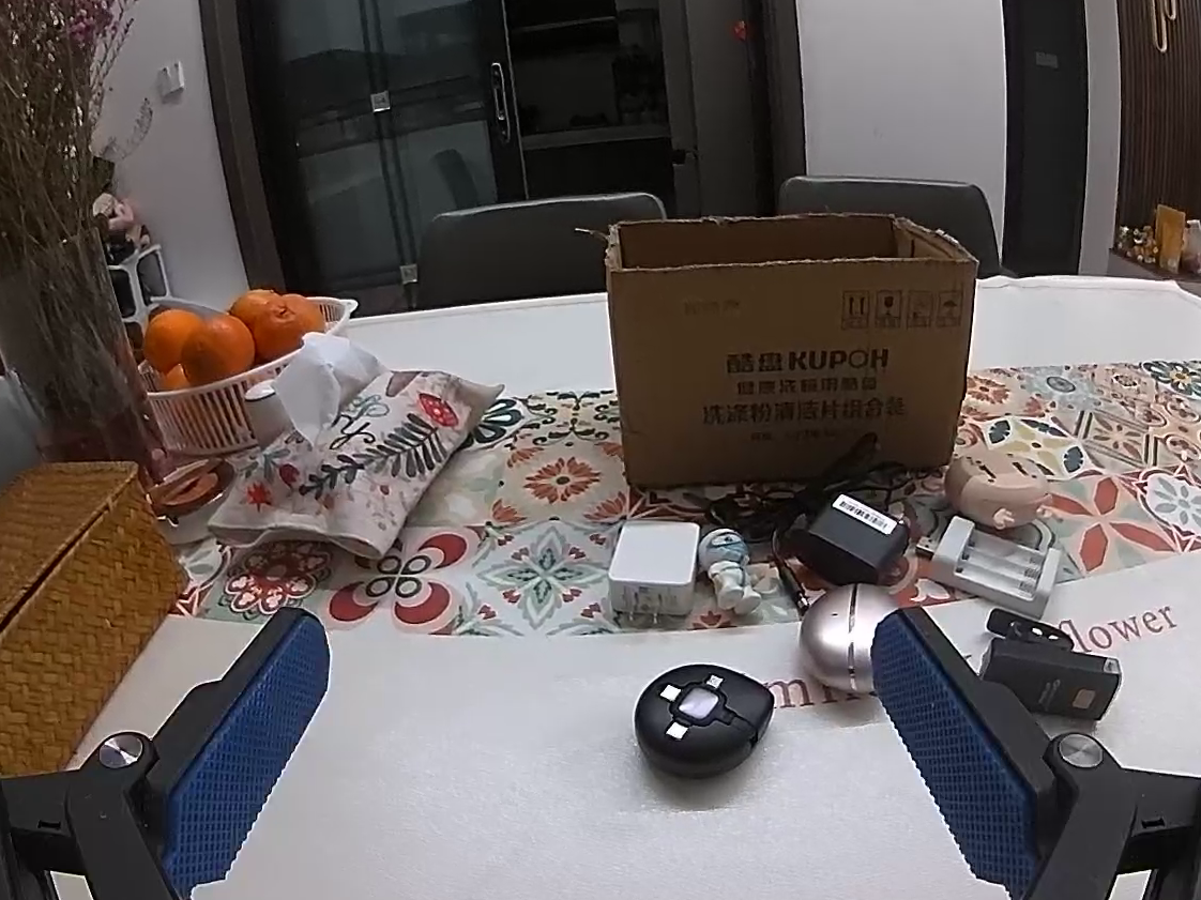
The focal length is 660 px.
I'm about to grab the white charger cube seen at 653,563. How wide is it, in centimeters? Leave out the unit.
4.6
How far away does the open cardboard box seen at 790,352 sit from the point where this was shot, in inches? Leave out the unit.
14.8
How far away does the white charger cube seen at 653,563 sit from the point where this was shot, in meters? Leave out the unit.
0.342
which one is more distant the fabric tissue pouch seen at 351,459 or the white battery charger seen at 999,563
fabric tissue pouch
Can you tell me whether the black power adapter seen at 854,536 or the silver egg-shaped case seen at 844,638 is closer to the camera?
silver egg-shaped case
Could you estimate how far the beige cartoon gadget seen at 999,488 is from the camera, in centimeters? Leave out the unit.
33.4
